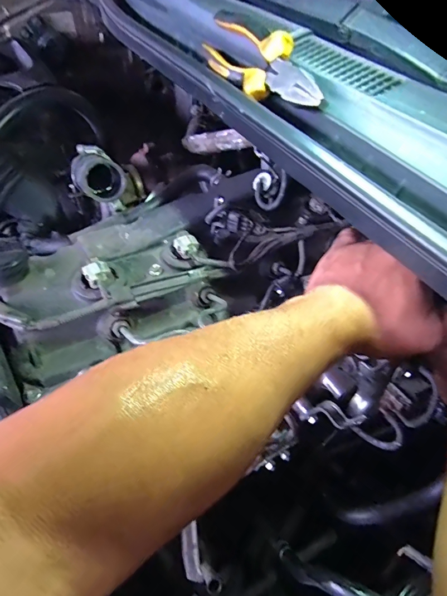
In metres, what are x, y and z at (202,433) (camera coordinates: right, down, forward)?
(-0.010, 0.065, 0.178)

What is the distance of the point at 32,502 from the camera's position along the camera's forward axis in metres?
0.138

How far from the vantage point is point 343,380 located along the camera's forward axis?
43.4 cm

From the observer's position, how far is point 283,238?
46.0 centimetres

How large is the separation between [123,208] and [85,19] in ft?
1.829

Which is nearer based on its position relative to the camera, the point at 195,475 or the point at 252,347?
the point at 195,475

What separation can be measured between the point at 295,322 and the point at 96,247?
301mm

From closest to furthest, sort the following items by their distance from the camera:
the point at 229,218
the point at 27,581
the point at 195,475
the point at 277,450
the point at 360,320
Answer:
the point at 27,581
the point at 195,475
the point at 360,320
the point at 277,450
the point at 229,218

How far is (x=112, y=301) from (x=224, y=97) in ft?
0.732

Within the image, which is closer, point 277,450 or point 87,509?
point 87,509

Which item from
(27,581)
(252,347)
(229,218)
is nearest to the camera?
(27,581)

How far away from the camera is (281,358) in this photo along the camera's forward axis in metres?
0.224

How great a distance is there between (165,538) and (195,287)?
0.283 metres

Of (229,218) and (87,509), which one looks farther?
(229,218)

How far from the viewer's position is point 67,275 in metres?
0.422

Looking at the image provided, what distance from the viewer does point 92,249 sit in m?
0.452

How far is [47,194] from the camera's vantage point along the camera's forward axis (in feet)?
1.754

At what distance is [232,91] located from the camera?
0.336 meters

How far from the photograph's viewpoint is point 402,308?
0.877 ft

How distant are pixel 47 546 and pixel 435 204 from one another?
282 mm

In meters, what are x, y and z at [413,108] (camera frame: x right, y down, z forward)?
(0.133, -0.133, 0.260)

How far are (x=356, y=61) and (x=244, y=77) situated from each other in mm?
93

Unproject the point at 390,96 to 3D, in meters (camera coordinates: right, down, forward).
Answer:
(0.123, -0.148, 0.272)
